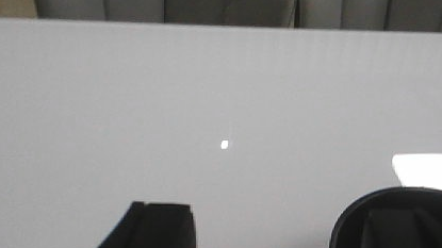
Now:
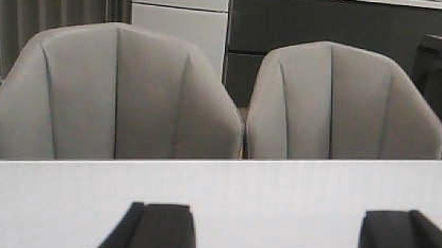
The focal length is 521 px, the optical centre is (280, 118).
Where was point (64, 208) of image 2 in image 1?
[117, 71]
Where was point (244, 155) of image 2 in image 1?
[296, 18]
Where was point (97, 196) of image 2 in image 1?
[148, 60]
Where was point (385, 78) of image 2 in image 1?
out of view
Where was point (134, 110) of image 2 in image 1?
out of view
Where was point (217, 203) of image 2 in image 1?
[268, 74]
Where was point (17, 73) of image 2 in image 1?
out of view
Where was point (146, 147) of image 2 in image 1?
[196, 4]
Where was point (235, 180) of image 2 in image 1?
[287, 49]
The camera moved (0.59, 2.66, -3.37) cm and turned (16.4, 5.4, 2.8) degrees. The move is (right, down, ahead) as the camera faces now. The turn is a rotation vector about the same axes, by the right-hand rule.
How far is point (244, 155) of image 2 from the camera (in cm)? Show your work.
Same point in image 1: (296, 18)
Lens distortion: small
With the camera's turn undone = (296, 18) rotated by (-16.4, -5.4, -2.8) degrees = (245, 169)
Parallax in y = 169 - 155 = 14 px
Pixels from centre = 169 - 118 = 51 px
Depth = (focal length · move down - pixels from centre · move ahead) / parallax = (521 · 2.66 - 51 · (-3.37)) / 14 = (1385.86 - (-171.87)) / 14 = 1557.73 / 14 = 111.3 cm
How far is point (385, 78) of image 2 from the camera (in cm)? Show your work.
Same point in image 1: out of view, so can't triangulate
Depth ≈ 128.7 cm
